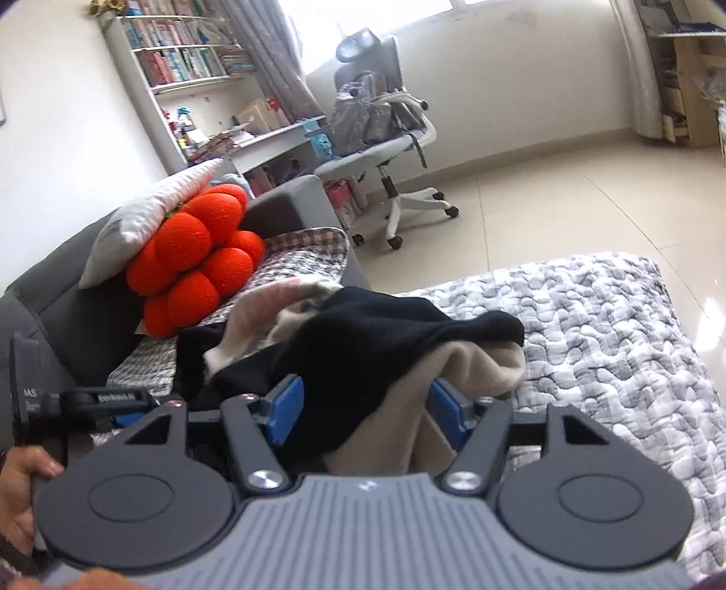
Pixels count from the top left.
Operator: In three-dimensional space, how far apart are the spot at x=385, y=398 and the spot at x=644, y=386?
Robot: 18.2 cm
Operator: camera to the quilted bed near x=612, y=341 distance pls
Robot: 21.2 cm
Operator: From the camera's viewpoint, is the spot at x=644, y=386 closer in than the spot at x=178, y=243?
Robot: Yes
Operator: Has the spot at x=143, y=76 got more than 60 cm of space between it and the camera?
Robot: Yes
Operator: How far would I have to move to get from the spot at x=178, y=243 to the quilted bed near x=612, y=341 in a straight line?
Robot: 74.3 cm
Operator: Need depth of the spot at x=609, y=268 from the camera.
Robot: 27.9 cm
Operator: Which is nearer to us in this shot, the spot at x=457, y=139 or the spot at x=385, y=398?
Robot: The spot at x=385, y=398
